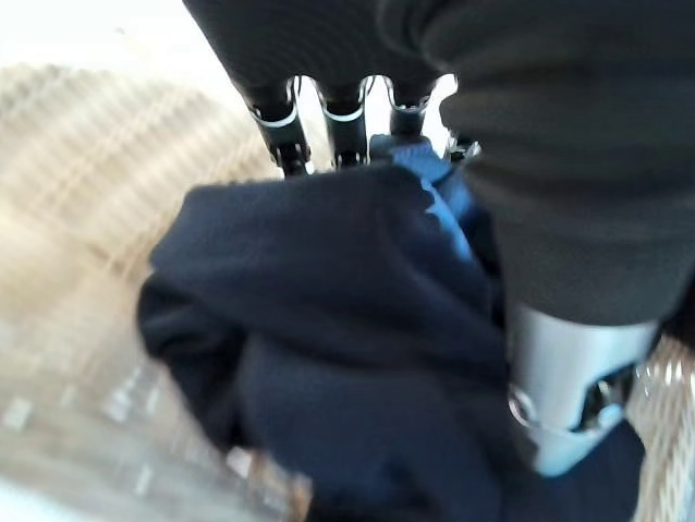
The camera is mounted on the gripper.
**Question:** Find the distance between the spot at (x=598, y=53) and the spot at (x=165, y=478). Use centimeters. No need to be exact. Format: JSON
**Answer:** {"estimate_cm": 21}

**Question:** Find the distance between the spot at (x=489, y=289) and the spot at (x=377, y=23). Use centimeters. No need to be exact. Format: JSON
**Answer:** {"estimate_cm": 9}

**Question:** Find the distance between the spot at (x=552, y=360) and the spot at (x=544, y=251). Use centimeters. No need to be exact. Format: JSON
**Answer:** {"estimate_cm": 3}

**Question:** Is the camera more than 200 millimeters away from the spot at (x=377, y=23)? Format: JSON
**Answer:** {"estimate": false}

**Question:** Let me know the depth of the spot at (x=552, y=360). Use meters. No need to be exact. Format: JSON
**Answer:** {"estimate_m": 0.07}

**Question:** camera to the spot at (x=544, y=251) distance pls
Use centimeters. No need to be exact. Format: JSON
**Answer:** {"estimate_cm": 6}

